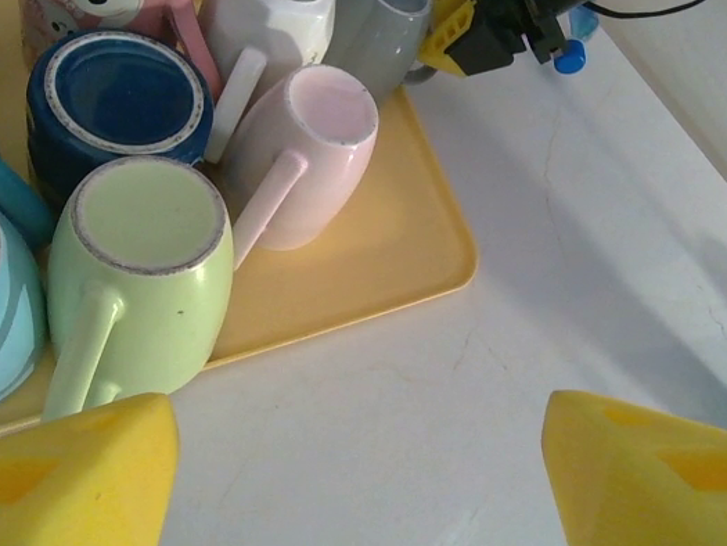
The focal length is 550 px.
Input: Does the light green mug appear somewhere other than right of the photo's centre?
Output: yes
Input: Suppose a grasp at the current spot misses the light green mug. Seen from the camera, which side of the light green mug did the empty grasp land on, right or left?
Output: right
